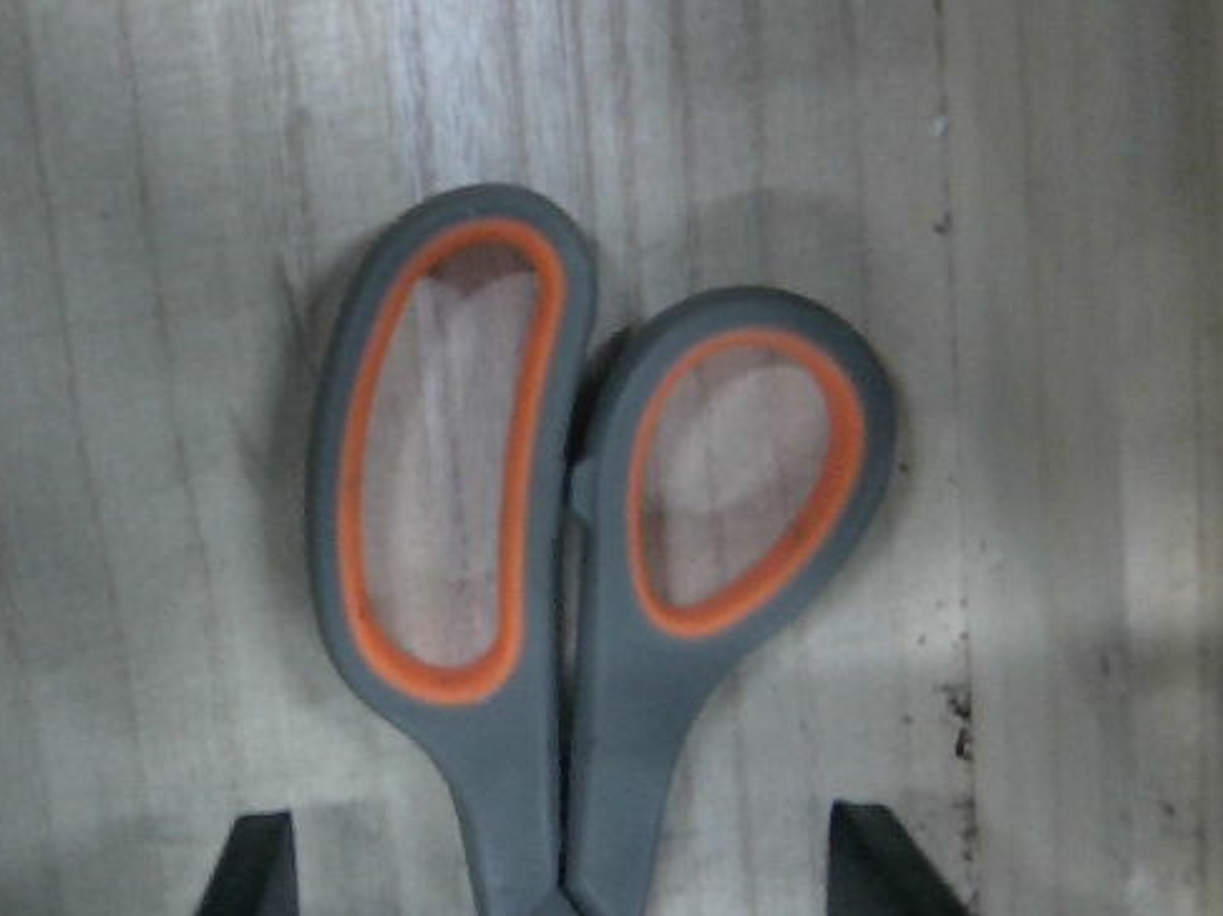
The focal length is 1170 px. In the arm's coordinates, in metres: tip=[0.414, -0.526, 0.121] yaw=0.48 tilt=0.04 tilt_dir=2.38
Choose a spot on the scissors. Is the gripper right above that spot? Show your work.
Scissors: at (557, 804)
Where the gripper would land: (556, 856)
Error right in the image ≈ 0.000 m
Error up in the image ≈ 0.007 m
Image right, in the arm's axes = (cos(yaw), sin(yaw)) = (cos(0.48), sin(0.48)) = (0.887, 0.462)
Image up, in the arm's axes = (-sin(yaw), cos(yaw)) = (-0.462, 0.887)
Move = error right * image right + error up * image up = 0.000 * (0.887, 0.462) + 0.007 * (-0.462, 0.887) = (-0.003, 0.006) m
Target = tip + move = (0.414, -0.526) + (-0.003, 0.006) = (0.411, -0.520) m
Distance to move = sqrt((-0.003)^2 + 0.006^2) = 0.007 m
Lined up (within 0.02 m)? 0.007 < 0.02, so yes
